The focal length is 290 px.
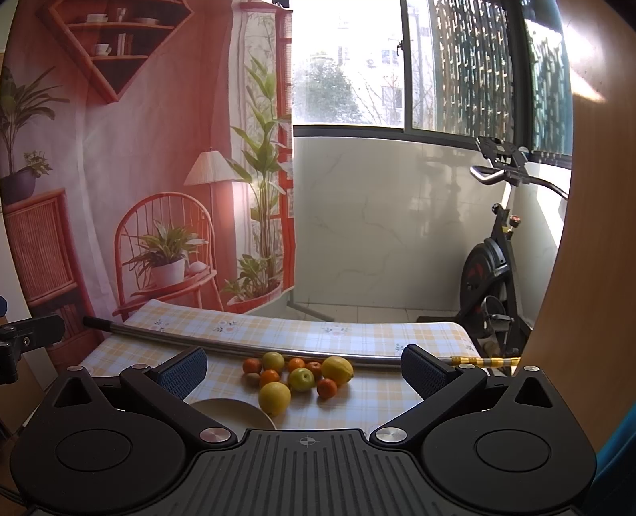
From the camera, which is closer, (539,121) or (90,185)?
(90,185)

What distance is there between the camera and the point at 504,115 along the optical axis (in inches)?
57.97

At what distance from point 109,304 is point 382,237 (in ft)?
4.514

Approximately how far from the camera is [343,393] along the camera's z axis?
0.529 meters

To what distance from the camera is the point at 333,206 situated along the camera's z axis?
5.316 ft

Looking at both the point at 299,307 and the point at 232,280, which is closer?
the point at 232,280

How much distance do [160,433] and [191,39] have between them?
1.197 m

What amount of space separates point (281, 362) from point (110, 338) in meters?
0.484

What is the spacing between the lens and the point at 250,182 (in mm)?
1223

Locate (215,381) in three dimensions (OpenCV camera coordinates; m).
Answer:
(-0.207, 0.249, 0.543)

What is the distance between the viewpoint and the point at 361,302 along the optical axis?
1794 mm

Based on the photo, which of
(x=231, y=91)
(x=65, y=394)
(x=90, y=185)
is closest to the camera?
(x=65, y=394)

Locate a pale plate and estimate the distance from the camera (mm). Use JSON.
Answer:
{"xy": [234, 412], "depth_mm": 456}

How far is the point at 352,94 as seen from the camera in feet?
4.965

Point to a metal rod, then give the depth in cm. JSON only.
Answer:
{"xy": [237, 348], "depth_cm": 61.7}

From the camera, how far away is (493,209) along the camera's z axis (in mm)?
1211

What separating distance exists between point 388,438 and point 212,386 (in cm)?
56.6

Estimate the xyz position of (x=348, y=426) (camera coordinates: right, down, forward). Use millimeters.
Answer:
(55, 285, 450)

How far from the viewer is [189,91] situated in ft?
2.864
